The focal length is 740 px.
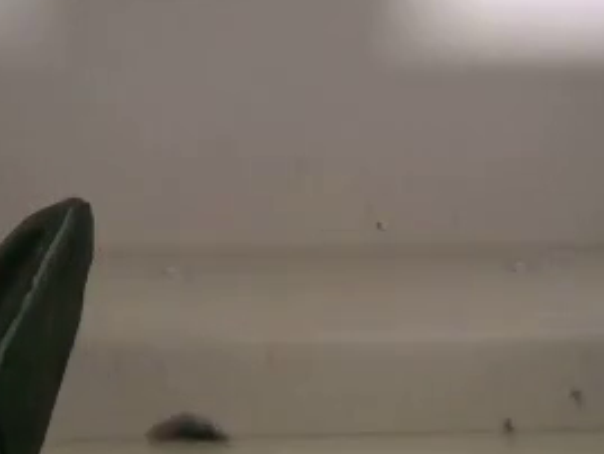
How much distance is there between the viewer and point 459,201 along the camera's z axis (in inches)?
9.96

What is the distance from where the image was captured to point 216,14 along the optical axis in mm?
248

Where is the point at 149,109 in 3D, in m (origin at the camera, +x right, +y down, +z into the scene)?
(-0.052, -0.040, 0.252)

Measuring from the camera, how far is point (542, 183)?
0.250m

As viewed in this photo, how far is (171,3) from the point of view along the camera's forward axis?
0.246 meters

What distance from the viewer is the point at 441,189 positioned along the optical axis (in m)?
0.253

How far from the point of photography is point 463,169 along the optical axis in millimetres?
252

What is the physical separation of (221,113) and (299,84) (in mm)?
29

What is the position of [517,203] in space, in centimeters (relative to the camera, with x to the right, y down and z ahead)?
(7.4, -0.8, 25.2)

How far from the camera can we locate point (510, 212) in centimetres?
25.2

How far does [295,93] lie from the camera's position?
25.3 centimetres

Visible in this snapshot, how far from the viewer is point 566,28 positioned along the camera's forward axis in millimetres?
247

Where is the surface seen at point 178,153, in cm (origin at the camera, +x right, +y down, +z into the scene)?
(-4.2, -2.5, 25.6)
